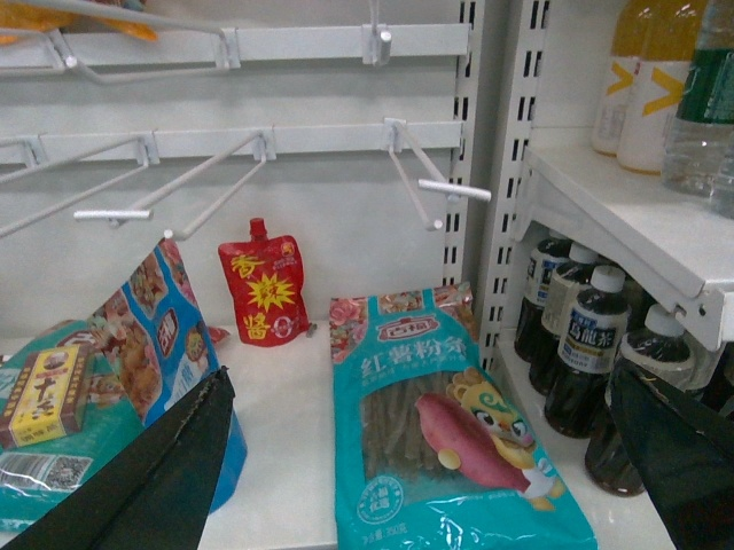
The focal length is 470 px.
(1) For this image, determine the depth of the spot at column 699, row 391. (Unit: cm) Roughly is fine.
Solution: Close to 47 cm.
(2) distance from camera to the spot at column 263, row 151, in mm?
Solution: Maybe 512 mm.
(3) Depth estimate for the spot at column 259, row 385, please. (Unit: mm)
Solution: Approximately 551 mm.
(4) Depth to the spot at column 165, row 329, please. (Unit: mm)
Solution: 363 mm, roughly.
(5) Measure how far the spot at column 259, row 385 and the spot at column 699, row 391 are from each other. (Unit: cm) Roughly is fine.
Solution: Just about 48 cm.
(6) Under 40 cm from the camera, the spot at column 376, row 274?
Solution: No.
